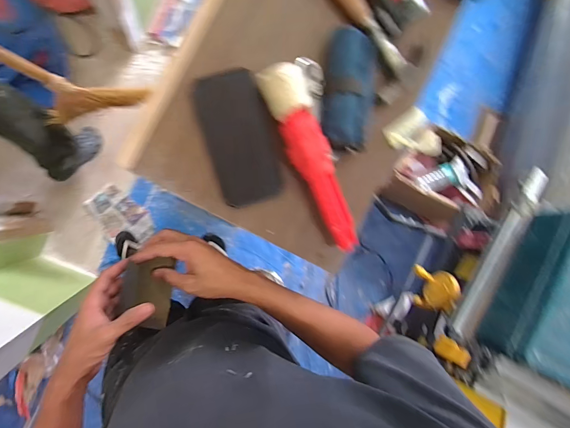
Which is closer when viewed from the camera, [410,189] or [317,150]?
[317,150]

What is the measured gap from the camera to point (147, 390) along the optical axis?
368 millimetres

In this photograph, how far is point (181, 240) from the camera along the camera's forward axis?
0.448 metres

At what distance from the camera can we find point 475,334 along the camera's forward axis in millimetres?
785

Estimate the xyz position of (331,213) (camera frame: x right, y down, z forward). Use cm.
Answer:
(5.6, -0.1, 41.6)

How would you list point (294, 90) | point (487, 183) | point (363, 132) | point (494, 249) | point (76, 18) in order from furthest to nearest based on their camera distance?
point (487, 183) > point (76, 18) > point (494, 249) > point (363, 132) > point (294, 90)

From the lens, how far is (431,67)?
477mm

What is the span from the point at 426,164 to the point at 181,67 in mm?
1332

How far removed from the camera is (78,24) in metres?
1.205

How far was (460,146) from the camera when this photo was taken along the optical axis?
1531mm

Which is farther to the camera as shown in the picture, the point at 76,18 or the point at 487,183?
the point at 487,183

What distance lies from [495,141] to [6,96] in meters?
2.125

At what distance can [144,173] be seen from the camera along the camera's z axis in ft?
1.275

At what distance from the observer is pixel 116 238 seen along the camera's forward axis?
50.47 inches

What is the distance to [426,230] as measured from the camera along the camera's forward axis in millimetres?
1403

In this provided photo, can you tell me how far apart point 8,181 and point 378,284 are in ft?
5.502

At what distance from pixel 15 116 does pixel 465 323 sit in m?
1.329

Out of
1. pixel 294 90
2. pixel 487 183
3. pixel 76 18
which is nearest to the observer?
pixel 294 90

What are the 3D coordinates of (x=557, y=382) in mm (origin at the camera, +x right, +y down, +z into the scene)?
(548, 343, 732)

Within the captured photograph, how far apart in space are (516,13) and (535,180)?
1.339 meters

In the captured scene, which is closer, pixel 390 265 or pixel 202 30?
pixel 202 30

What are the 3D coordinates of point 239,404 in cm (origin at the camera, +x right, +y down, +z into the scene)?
(-4.7, 19.0, 32.3)

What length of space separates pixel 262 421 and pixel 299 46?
1.454 ft
